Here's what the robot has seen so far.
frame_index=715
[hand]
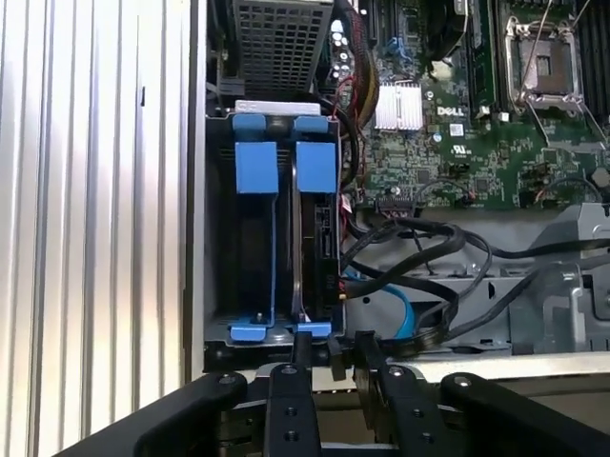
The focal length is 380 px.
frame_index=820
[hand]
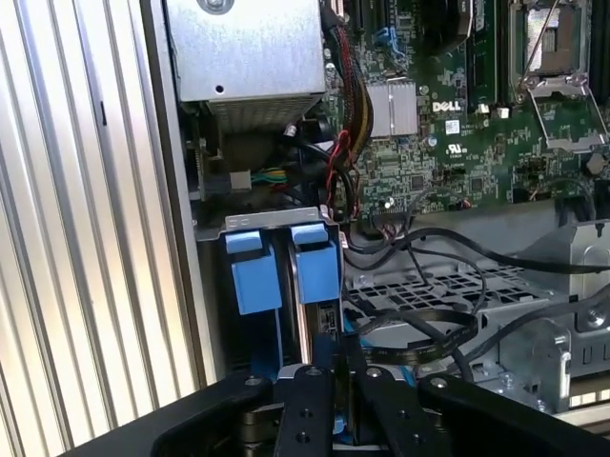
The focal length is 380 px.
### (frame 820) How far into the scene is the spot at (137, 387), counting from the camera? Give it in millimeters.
Roughly 323 millimeters

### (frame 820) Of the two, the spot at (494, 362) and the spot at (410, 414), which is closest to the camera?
The spot at (410, 414)

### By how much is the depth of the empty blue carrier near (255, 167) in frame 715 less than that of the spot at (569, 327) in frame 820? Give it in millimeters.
101 millimeters

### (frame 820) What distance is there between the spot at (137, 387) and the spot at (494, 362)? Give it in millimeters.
Roughly 293 millimeters

